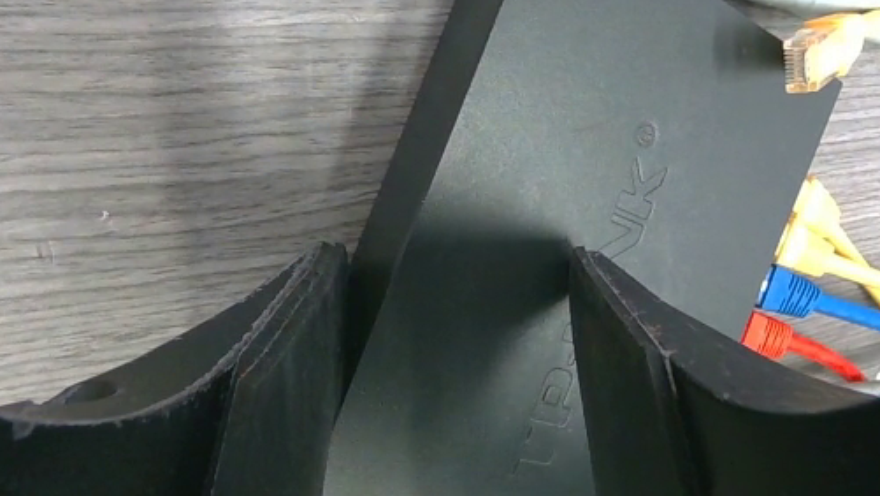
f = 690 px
Width across the yellow plug at (819, 53), please. Report lengths in inches. Digits only.
Answer: 0.8
closest to cam between the red plug at (770, 335) and the yellow plug at (819, 53)?
Answer: yellow plug
